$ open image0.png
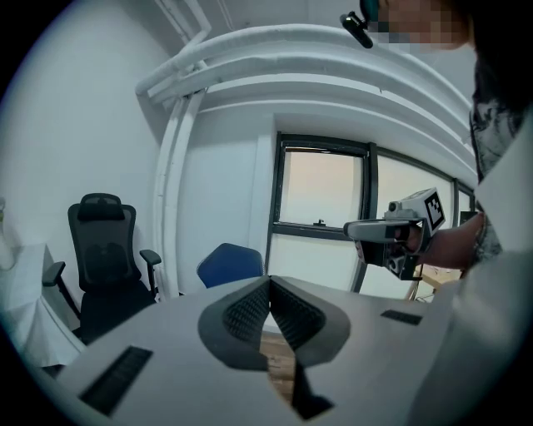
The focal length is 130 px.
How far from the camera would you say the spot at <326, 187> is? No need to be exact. 1088 mm
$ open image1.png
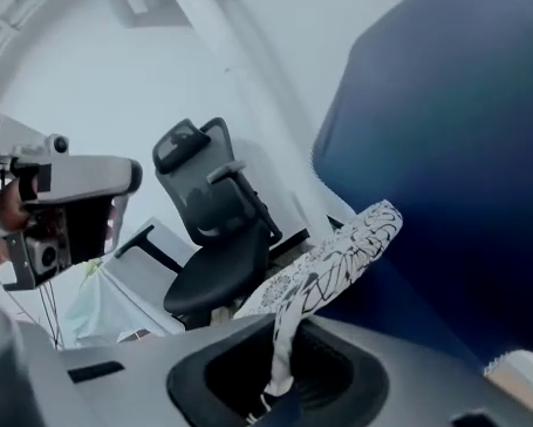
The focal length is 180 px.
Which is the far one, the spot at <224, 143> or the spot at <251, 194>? The spot at <224, 143>
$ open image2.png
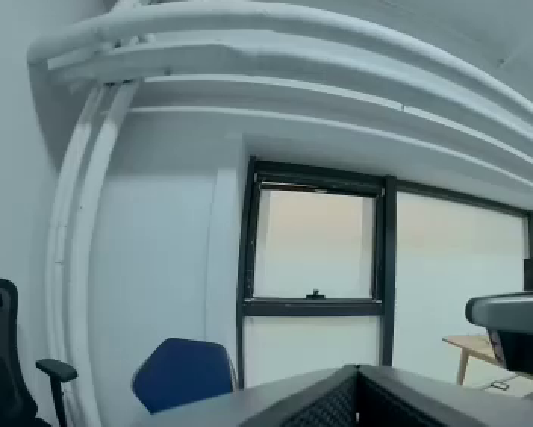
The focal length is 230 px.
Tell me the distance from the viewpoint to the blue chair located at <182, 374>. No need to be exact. 790 mm
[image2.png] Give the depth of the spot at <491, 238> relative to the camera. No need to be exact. 1266 mm
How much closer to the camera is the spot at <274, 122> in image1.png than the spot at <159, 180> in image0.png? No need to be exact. 159 mm
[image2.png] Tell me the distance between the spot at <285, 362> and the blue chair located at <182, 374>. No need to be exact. 685 mm
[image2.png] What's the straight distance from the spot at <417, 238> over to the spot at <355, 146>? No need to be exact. 781 mm
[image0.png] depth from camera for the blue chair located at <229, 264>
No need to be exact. 684 mm
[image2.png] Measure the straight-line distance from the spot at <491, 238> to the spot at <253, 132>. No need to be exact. 1970 mm
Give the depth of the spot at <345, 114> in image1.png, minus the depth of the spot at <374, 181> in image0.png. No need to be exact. -628 mm
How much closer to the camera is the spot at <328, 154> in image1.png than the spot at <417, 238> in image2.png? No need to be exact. 989 mm
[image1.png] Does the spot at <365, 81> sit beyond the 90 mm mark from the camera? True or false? True
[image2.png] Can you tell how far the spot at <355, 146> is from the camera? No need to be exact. 1192 mm
